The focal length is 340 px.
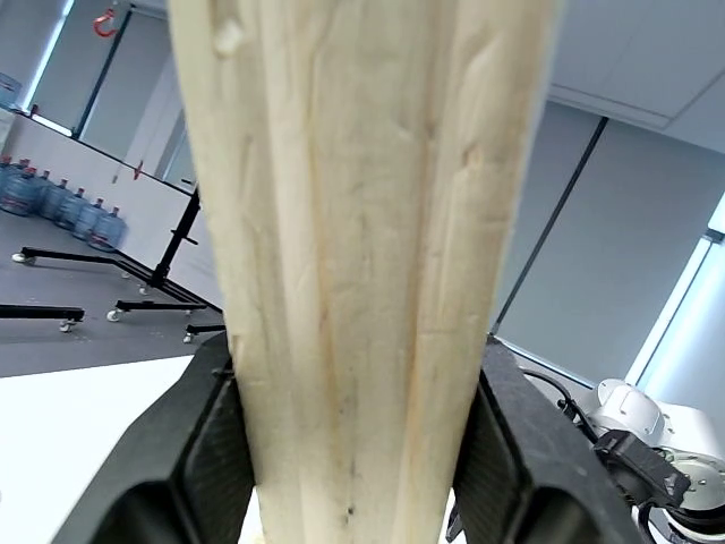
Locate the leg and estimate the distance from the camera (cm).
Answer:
[363,285], 5.6 cm

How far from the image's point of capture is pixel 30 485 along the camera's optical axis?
0.852ft

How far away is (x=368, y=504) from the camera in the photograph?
0.243ft

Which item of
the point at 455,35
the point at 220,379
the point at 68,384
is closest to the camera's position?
the point at 455,35

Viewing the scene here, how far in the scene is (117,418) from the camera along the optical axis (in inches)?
14.71

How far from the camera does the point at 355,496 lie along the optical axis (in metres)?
0.073

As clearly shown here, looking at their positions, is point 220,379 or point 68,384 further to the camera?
point 68,384

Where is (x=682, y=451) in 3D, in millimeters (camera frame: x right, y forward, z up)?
(266, 283, -129)

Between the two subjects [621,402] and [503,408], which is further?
[621,402]

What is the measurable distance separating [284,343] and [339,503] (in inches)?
1.56

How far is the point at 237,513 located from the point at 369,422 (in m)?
0.030

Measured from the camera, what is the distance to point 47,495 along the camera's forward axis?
0.260 metres

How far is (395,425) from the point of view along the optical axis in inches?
2.58

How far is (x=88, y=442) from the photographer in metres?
0.326

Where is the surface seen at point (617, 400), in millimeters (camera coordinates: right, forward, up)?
(222, 299, -90)

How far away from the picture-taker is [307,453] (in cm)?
6.9

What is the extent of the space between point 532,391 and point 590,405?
0.306 m

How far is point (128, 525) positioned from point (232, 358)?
0.027m
